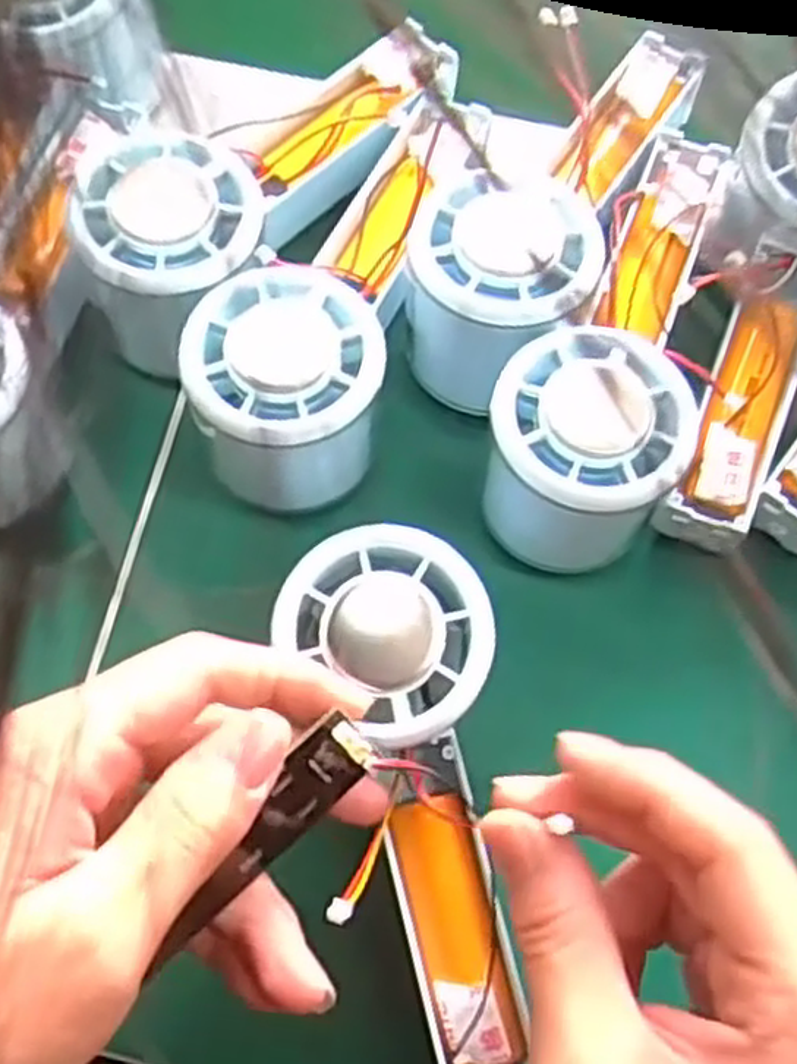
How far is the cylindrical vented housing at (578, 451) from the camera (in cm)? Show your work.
Edge pixels: (590, 325), (590, 572)
Physical span ≈ 7.6 cm
Span in pixels = 572 - 325 = 247 px
Focal length ≈ 1040 px
Depth = focal length · physical span / span in pixels = 1040 · 7.6 / 247 = 32.0 cm
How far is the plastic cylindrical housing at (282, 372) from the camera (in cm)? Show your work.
Edge pixels: (282, 263), (282, 513)
Physical span ≈ 7.9 cm
Span in pixels = 513 - 263 = 250 px
Depth = focal length · physical span / span in pixels = 1040 · 7.9 / 250 = 32.9 cm
